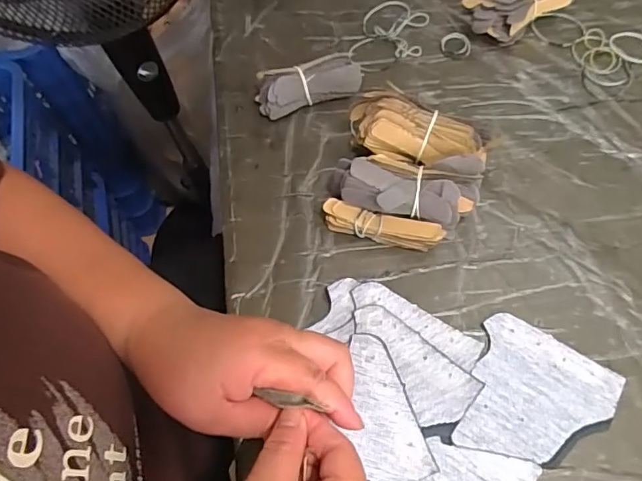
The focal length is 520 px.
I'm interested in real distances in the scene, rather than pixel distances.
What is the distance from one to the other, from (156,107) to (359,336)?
58.5 cm

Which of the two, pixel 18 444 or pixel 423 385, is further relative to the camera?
pixel 423 385

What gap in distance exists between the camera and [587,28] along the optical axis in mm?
553

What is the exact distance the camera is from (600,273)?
16.45 inches

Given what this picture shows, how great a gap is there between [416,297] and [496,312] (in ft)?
0.209

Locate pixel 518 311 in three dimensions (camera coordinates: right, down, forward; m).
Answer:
(0.156, 0.056, 0.404)

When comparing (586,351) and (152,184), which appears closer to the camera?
(586,351)

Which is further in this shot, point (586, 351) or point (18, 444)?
point (586, 351)

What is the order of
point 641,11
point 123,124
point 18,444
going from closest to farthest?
1. point 18,444
2. point 641,11
3. point 123,124

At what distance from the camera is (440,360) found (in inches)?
14.76

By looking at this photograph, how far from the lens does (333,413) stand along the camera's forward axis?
293 millimetres

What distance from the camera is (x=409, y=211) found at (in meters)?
0.422

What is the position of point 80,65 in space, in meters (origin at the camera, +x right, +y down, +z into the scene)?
(-0.381, -0.279, 0.840)

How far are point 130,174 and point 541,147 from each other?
83.7 centimetres

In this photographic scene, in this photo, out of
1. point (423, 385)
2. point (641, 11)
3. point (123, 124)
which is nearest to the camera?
point (423, 385)

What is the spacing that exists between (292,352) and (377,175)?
0.580 feet

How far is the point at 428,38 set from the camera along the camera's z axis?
554 mm

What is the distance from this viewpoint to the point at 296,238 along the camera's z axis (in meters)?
0.438

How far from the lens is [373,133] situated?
1.439 feet

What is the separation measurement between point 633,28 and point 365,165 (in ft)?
1.229

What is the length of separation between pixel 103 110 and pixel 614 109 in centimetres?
85.3

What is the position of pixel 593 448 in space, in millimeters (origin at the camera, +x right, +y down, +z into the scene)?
(189, 144, 353)

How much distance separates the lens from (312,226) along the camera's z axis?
444 mm
